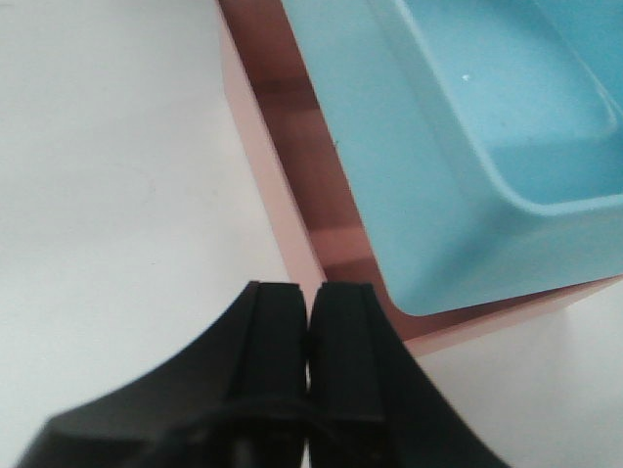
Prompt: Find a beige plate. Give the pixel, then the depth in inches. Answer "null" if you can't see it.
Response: null

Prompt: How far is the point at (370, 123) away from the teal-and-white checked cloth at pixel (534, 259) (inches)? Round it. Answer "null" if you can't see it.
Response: null

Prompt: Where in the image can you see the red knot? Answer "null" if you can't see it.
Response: null

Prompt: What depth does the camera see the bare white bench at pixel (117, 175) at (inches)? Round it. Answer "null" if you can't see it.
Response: 15

